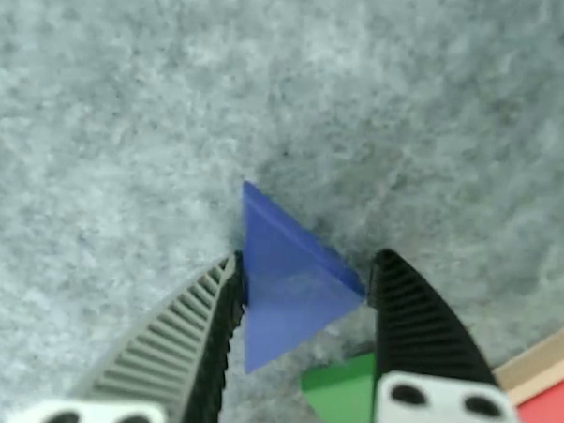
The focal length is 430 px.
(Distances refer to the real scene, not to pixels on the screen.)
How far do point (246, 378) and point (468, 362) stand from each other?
0.09 metres

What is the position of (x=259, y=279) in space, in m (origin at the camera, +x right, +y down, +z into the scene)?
(-0.006, 0.019, 0.120)

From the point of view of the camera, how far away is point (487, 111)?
0.11m

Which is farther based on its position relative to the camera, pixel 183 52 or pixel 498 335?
pixel 498 335

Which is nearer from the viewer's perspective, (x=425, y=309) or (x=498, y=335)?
(x=425, y=309)

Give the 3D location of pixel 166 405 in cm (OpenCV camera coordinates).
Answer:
(-2.1, 3.4, 7.6)

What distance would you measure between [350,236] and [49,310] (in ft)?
0.34

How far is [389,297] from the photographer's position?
10.3 cm

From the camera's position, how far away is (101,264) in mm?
132

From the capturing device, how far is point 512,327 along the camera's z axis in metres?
0.14

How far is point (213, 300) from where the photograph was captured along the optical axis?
0.10 m

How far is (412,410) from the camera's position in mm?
71

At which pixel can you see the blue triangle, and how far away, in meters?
[283, 267], 0.119 meters

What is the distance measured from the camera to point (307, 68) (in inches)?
4.12

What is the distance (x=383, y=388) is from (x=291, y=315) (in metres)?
0.05

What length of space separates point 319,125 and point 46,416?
0.09 m

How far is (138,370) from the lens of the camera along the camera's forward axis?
0.08m
